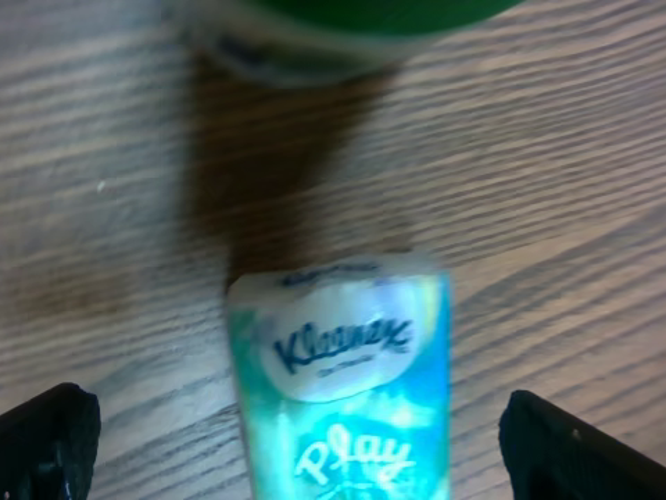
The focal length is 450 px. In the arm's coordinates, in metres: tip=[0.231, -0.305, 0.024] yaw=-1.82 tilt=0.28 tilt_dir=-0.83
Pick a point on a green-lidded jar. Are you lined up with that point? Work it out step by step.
Green-lidded jar: pixel (292, 42)
Going straight down, the gripper lands at: (287, 396)
Offset right in the image ≈ 0.004 m
Offset up in the image ≈ 0.079 m
Image right, in the arm's axes = (cos(yaw), sin(yaw)) = (cos(-1.82), sin(-1.82)) = (-0.247, -0.969)
Image up, in the arm's axes = (-sin(yaw), cos(yaw)) = (0.969, -0.247)
Move = offset right * image right + offset up * image up = 0.004 * (-0.247, -0.969) + 0.079 * (0.969, -0.247) = (0.076, -0.023) m
Goal = tip + move = (0.231, -0.305) + (0.076, -0.023) = (0.307, -0.328) m
Distance to move = sqrt(0.076^2 + (-0.023)^2) = 0.079 m
Lined up (within 0.02 m)? 0.079 >= 0.02, so no
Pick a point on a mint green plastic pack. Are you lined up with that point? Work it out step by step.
Mint green plastic pack: pixel (342, 325)
Going straight down, the gripper lands at: (287, 396)
Offset right in the image ≈ 0.012 m
Offset up in the image ≈ 0.018 m
Image right, in the arm's axes = (cos(yaw), sin(yaw)) = (cos(-1.82), sin(-1.82)) = (-0.247, -0.969)
Image up, in the arm's axes = (-sin(yaw), cos(yaw)) = (0.969, -0.247)
Move = offset right * image right + offset up * image up = 0.012 * (-0.247, -0.969) + 0.018 * (0.969, -0.247) = (0.014, -0.016) m
Goal = tip + move = (0.231, -0.305) + (0.014, -0.016) = (0.245, -0.321) m
Distance to move = sqrt(0.014^2 + (-0.016)^2) = 0.021 m
Lined up (within 0.02 m)? 0.021 >= 0.02, so no
